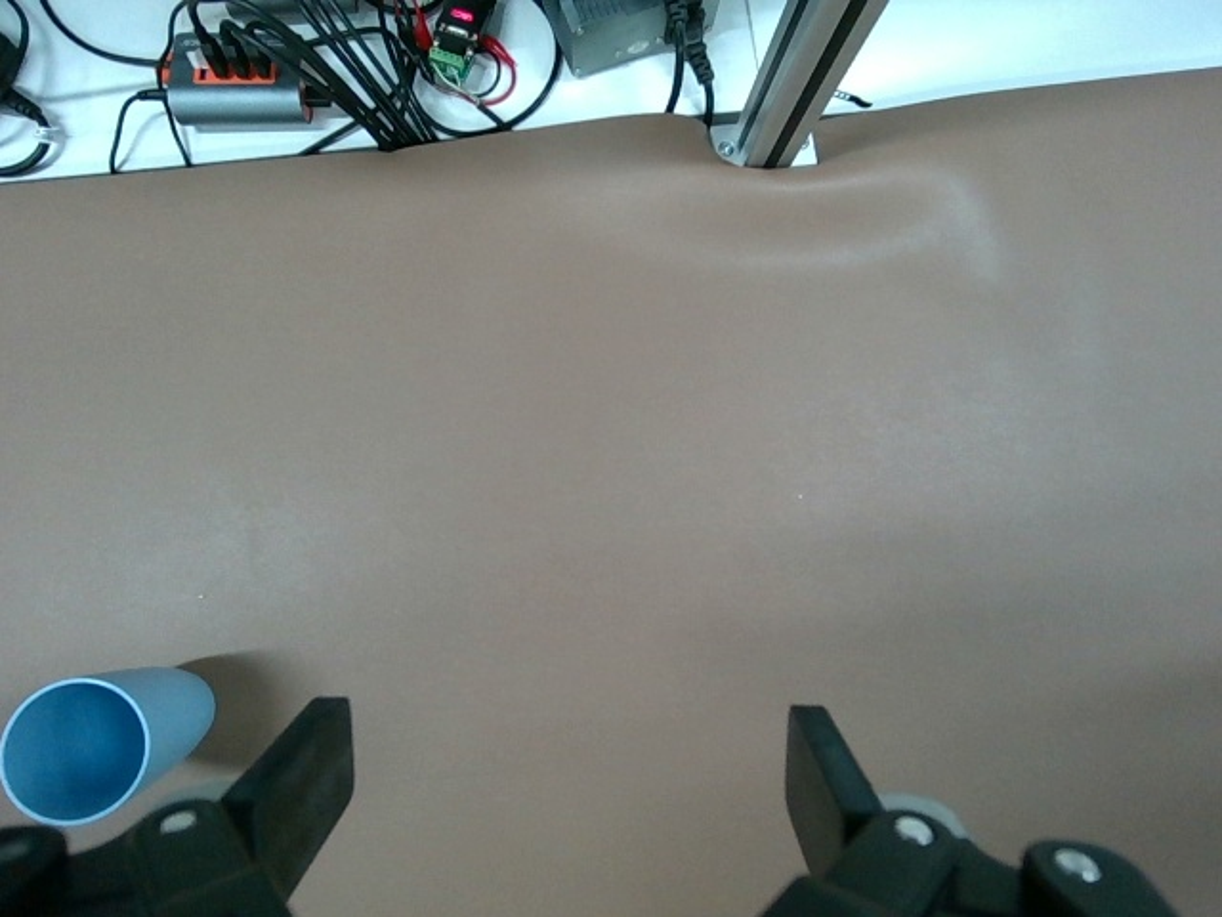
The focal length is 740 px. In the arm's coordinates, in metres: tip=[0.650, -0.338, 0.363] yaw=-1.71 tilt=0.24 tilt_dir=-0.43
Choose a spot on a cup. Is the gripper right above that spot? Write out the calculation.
Cup: pixel (86, 742)
Where the gripper would land: (568, 630)
Offset right in the image: about -0.301 m
Offset up in the image: about -0.058 m
Image right, in the arm's axes = (cos(yaw), sin(yaw)) = (cos(-1.71), sin(-1.71)) = (-0.139, -0.990)
Image up, in the arm's axes = (-sin(yaw), cos(yaw)) = (0.990, -0.139)
Move = offset right * image right + offset up * image up = -0.301 * (-0.139, -0.990) + (-0.058) * (0.990, -0.139) = (-0.016, 0.306) m
New position = tip + move = (0.650, -0.338) + (-0.016, 0.306) = (0.634, -0.032) m
Distance to move = sqrt((-0.016)^2 + 0.306^2) = 0.306 m
Lined up (within 0.02 m)? 0.306 >= 0.02, so no
